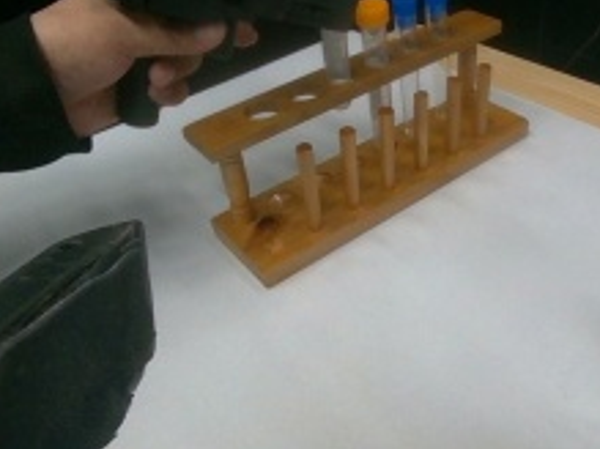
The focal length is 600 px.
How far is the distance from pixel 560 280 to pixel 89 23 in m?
0.291

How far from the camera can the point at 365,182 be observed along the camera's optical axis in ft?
1.317

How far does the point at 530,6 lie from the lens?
150.7 centimetres

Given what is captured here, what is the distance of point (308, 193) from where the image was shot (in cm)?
35.6

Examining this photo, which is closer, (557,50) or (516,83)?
(516,83)

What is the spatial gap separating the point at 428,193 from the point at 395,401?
0.164m

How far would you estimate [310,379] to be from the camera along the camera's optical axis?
30.7cm

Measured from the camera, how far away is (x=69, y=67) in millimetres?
324

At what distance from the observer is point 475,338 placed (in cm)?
31.0

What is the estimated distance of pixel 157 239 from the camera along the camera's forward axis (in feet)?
1.356

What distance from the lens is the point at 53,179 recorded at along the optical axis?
1.603 feet

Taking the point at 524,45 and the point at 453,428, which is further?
the point at 524,45

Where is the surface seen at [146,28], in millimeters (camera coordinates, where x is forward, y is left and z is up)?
(319, 78, 102)

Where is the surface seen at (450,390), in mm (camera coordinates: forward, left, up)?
(288, -75, -82)

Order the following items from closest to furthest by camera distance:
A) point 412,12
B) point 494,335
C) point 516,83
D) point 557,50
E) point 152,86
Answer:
point 494,335
point 152,86
point 412,12
point 516,83
point 557,50

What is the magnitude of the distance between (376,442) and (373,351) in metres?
0.051

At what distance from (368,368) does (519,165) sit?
205 millimetres

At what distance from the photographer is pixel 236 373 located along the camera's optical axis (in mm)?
318

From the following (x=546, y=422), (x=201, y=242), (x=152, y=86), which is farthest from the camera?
(x=201, y=242)

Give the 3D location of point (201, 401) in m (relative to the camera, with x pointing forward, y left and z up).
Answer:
(0.308, 0.048, -0.088)

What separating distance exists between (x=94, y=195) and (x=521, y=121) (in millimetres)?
325

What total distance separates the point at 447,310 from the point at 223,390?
0.127m

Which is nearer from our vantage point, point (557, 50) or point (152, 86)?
point (152, 86)
